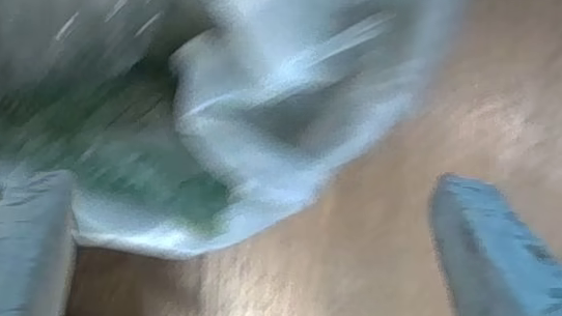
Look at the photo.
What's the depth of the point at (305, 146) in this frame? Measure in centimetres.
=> about 19.5 cm
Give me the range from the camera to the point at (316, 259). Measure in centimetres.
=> about 54.4 cm
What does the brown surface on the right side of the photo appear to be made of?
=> Possibly wood or a wood-like material
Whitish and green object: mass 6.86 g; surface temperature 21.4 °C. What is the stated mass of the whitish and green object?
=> 6.86 g
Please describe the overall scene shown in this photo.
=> Two bluish-grey gripper fingers enter from the lower left and lower right, above a brown surface. A blurry whitish and green object, which resembles crumpled plastic or fabric, occupies much of the upper and left areas. The image shows considerable motion blur, so the object cannot be identified with certainty.
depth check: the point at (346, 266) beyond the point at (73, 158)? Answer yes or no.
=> yes
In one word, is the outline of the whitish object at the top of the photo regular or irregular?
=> Irregular
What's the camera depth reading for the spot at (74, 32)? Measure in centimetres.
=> about 23.0 cm
